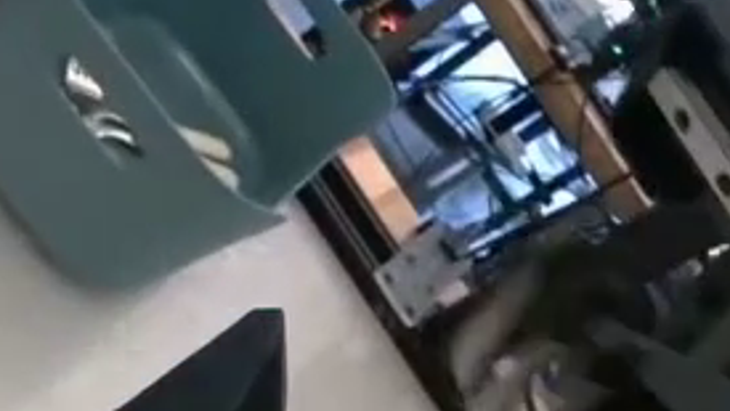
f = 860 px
Is it the spot at pixel (489, 163) or the spot at pixel (171, 324) that's closer to the camera? Answer: The spot at pixel (171, 324).
From the camera's viewpoint, is the spot at pixel (139, 96) closer in than the spot at pixel (258, 409)? Answer: No.
What's the length of the vector from the spot at pixel (57, 9) to the spot at pixel (171, 324)? Answer: 20.0 centimetres.
Checking: how far is the spot at pixel (173, 163) from my camera right now? Answer: 37.8 centimetres.
Say how far the spot at pixel (173, 163) is from the spot at pixel (258, 409). Answer: 30.4 centimetres.
